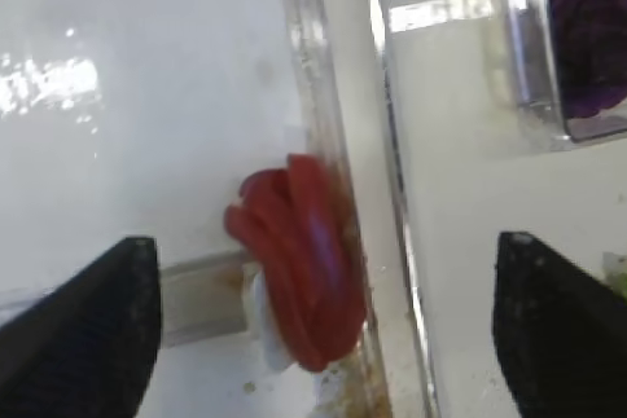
If we only count the gripper's forward direction, how far is the red tomato slice at column 242, row 227 from the fingertips? Answer in a sentence. -> For the fingertips to be even with the red tomato slice at column 242, row 227, the arm must advance 118 mm.
Give the horizontal offset in the image from the fingertips to the red tomato slice at column 242, row 227. Answer in a sentence. -> The lateral shift required before the jaws line up with the red tomato slice at column 242, row 227 is 32 mm left.
